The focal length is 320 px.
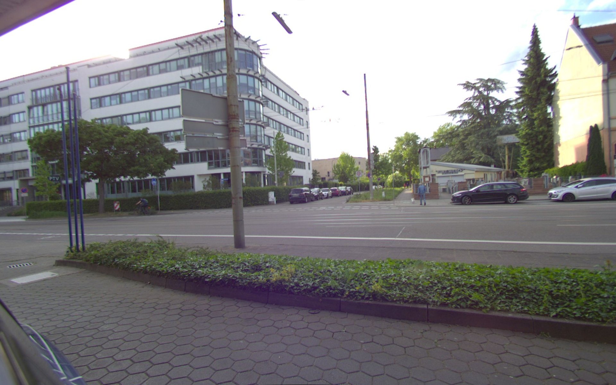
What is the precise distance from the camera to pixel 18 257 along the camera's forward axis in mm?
10069

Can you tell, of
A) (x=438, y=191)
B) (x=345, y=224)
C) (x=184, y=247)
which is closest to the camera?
(x=184, y=247)

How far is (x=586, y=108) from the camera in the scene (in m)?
29.4

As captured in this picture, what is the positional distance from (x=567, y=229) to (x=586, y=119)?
27.6m

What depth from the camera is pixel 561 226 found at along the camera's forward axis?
10.7 metres

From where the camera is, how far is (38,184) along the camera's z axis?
41895mm

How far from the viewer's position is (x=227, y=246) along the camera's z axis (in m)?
10.2

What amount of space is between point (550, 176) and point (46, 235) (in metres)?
40.8

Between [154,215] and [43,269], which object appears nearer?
[43,269]

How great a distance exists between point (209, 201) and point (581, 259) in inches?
1187

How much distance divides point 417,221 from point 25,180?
6018 centimetres

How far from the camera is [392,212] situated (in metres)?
19.1

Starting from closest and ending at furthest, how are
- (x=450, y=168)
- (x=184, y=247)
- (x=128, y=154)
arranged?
(x=184, y=247), (x=128, y=154), (x=450, y=168)

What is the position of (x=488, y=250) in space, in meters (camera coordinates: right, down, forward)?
(4.32, 1.35, 7.49)

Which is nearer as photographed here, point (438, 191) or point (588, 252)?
point (588, 252)

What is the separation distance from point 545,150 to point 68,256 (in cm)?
4692

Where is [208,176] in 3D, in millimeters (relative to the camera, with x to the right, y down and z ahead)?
(-12660, -1916, 42861)

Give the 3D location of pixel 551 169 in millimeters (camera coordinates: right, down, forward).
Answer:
(27218, -2323, 35112)

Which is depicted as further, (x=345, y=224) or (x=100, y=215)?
(x=100, y=215)

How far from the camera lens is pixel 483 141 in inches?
2690

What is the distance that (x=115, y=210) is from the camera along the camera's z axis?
105ft

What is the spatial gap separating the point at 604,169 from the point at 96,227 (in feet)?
126

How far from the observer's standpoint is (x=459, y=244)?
29.0ft
